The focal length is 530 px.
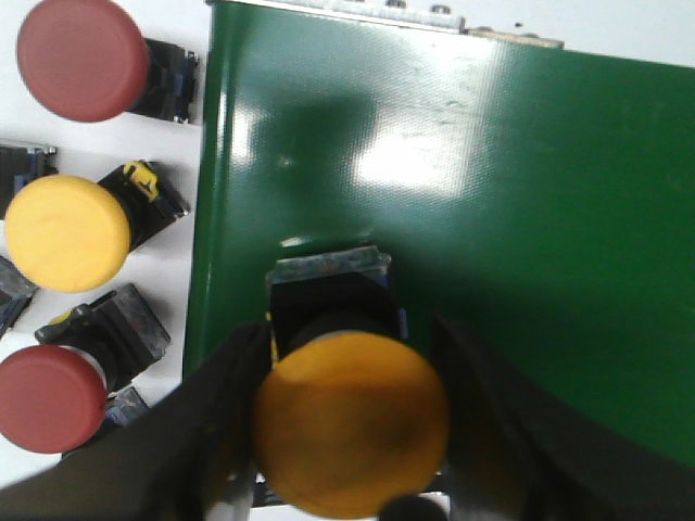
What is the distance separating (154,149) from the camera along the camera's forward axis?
237 millimetres

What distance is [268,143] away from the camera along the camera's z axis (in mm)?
169

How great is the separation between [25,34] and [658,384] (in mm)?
235

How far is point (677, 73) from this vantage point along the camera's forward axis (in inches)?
6.70

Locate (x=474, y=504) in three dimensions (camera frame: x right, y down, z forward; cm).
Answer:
(2.2, 4.6, 9.3)

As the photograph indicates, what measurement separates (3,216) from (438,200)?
16.6 cm

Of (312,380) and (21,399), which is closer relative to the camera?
(312,380)

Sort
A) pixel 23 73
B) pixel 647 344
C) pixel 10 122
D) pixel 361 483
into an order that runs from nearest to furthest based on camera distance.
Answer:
1. pixel 361 483
2. pixel 23 73
3. pixel 647 344
4. pixel 10 122

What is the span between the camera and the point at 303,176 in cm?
17.2

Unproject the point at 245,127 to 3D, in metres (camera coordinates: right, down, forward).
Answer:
(-0.032, -0.034, 0.168)

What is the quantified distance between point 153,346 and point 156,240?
0.05 meters

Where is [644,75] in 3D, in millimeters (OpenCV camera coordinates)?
(94, -51, 170)

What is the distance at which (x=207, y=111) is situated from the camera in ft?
0.56

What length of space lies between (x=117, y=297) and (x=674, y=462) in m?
0.21

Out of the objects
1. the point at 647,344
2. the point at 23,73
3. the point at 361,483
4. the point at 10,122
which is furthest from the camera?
the point at 10,122

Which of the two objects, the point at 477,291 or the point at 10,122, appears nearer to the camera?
the point at 477,291

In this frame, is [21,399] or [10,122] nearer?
[21,399]

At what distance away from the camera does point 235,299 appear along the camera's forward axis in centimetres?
17.8

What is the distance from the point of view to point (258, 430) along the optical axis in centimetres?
10.1

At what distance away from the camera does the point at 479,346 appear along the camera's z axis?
107 millimetres

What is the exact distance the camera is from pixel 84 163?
0.779 ft

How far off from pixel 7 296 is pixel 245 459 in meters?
0.17
